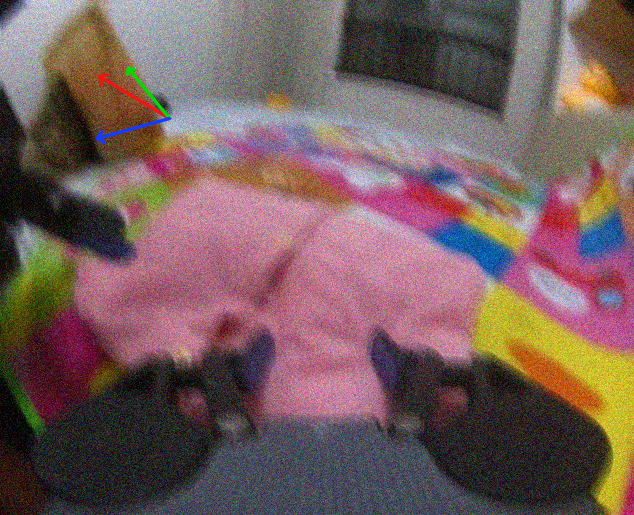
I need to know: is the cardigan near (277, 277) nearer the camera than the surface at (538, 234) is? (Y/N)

Y

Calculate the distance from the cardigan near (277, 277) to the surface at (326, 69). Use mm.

around 2557 millimetres

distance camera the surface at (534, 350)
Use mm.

around 187 millimetres

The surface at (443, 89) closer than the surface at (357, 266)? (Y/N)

N

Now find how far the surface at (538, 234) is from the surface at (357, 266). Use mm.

around 414 millimetres

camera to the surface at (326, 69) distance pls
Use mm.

around 2086 millimetres

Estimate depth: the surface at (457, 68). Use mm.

around 1741 millimetres

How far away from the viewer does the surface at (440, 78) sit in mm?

around 1846 millimetres

